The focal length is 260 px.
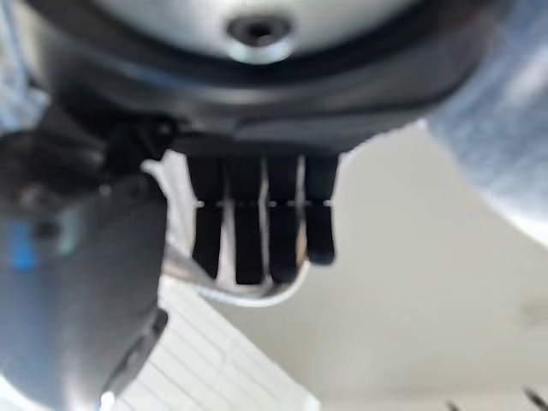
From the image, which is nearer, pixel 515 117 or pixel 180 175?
pixel 515 117

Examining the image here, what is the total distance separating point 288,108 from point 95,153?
42 mm

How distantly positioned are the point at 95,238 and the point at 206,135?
0.118ft

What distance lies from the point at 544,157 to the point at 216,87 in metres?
0.116

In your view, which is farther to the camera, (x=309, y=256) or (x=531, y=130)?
(x=309, y=256)

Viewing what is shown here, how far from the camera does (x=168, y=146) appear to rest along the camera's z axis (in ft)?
0.222

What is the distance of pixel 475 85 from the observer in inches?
3.67

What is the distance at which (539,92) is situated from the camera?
80 mm

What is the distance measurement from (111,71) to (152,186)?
0.089 ft

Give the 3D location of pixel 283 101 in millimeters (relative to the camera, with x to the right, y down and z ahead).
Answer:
(2, -24, 54)

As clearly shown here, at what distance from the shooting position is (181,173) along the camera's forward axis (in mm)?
169

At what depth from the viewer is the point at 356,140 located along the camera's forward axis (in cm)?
7.5

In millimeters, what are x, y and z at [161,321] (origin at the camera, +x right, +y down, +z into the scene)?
(-39, 37, 91)

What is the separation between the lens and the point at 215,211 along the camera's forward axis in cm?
11.5

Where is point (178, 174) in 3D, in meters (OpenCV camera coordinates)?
(-0.062, -0.027, 0.170)

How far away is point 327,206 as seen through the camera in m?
0.130

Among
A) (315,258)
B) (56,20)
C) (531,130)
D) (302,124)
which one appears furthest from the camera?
(315,258)

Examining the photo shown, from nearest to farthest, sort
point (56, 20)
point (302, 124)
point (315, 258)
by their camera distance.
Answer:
point (56, 20) → point (302, 124) → point (315, 258)

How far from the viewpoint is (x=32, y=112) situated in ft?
0.335

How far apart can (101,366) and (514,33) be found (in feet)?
0.486

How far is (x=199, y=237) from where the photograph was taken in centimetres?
11.4

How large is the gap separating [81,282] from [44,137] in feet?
0.100

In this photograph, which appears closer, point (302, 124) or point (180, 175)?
point (302, 124)
